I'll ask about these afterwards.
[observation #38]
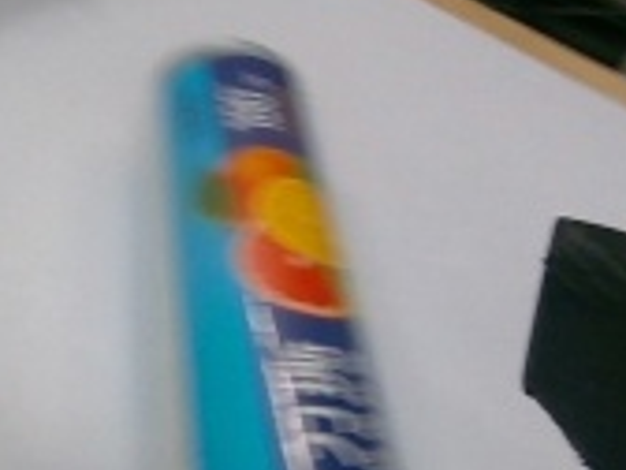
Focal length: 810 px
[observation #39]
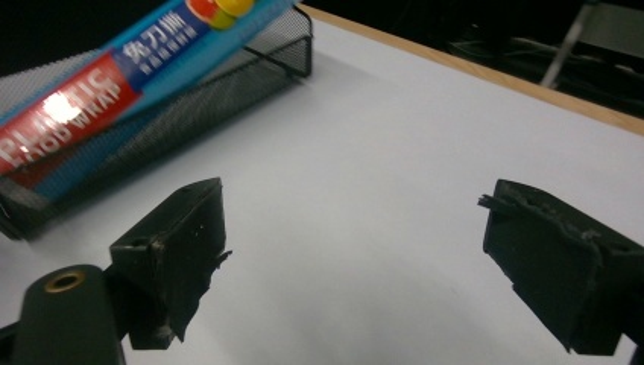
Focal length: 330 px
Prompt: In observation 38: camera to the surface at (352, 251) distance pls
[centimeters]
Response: 31.8cm

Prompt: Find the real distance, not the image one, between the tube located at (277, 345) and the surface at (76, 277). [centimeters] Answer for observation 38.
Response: 10.5cm

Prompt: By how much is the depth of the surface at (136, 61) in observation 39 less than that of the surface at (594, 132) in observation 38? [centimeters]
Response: 19.2cm

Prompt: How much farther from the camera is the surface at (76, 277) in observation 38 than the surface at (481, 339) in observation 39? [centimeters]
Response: 7.7cm

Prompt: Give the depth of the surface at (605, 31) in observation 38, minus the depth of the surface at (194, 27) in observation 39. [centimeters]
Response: 156.0cm

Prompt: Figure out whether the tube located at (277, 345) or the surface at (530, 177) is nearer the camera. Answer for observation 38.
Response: the tube located at (277, 345)

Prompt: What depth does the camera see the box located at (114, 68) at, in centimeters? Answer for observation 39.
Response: 23.3cm

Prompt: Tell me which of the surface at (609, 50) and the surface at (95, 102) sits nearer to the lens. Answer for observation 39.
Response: the surface at (95, 102)

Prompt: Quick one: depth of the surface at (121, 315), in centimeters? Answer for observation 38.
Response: 26.4cm

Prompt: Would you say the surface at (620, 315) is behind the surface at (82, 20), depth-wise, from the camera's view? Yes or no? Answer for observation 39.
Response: no

